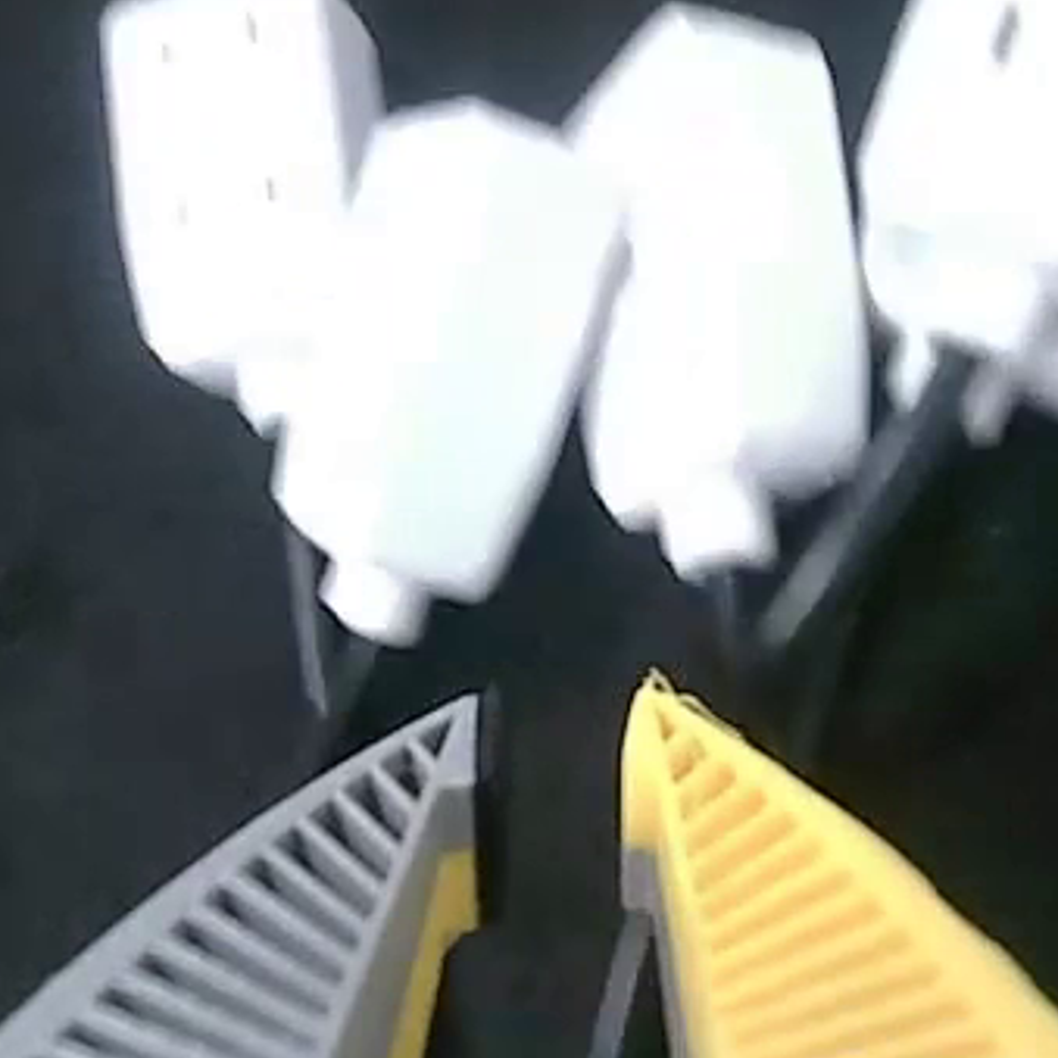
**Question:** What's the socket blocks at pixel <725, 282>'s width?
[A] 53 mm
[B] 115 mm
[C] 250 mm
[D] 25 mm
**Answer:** D

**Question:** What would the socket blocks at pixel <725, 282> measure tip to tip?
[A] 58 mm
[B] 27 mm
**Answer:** A

